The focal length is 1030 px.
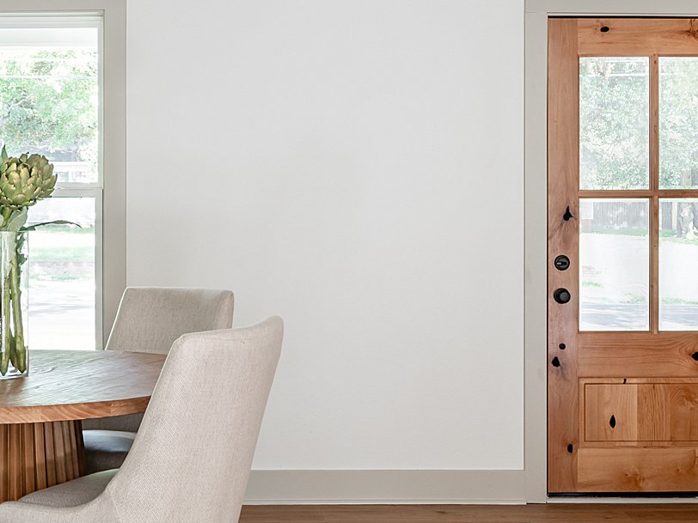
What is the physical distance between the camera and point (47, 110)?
415cm

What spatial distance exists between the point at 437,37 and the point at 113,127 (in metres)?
1.37

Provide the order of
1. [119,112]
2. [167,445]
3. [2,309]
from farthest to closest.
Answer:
1. [119,112]
2. [2,309]
3. [167,445]

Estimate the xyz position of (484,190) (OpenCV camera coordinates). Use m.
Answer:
(0.55, -0.29, 4.26)

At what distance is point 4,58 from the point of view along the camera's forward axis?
163 inches

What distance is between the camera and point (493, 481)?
4.31 metres

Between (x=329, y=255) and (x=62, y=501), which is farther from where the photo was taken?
(x=329, y=255)

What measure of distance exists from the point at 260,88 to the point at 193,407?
2184 mm

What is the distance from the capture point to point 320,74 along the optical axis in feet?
13.7

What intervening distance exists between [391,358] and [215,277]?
0.80m

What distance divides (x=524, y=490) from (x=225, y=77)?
82.0 inches

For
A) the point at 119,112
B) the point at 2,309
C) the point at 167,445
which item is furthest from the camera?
the point at 119,112

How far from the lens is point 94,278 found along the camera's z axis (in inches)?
165

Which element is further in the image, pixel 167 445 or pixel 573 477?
pixel 573 477

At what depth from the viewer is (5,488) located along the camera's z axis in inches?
100

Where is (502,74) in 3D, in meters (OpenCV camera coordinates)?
(0.62, -0.77, 4.24)

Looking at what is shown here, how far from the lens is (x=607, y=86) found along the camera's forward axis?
4300 mm

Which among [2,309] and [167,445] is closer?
[167,445]

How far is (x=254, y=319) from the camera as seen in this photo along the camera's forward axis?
421cm

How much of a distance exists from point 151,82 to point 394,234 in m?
1.17

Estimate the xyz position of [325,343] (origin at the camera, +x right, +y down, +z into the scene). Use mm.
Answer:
(-103, 336, 4231)

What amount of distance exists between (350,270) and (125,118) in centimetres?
110

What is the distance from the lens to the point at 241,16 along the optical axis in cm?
413
